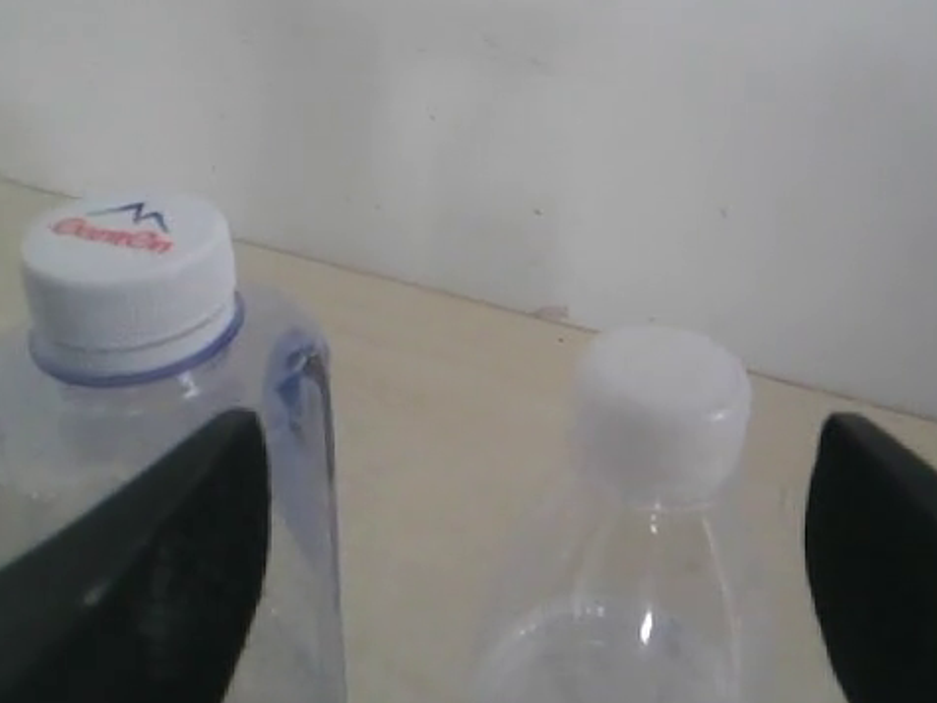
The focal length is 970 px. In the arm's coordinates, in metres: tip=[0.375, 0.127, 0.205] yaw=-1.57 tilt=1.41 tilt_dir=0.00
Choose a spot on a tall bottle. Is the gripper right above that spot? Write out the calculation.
Tall bottle: pixel (128, 292)
Going straight down, the gripper lands: below the image
Error right in the image ≈ -0.064 m
Error up in the image ≈ 0.036 m
Image right, in the arm's axes = (cos(yaw), sin(yaw)) = (cos(-1.57), sin(-1.57)) = (0.001, -1.000)
Image up, in the arm's axes = (-sin(yaw), cos(yaw)) = (1.000, 0.001)
Move = error right * image right + error up * image up = -0.064 * (0.001, -1.000) + 0.036 * (1.000, 0.001) = (0.036, 0.064) m
Target = tip + move = (0.375, 0.127) + (0.036, 0.064) = (0.411, 0.191) m
Length of the move = sqrt(0.036^2 + 0.064^2) = 0.073 m
Lined up (within 0.02 m)? 0.073 >= 0.02, so no
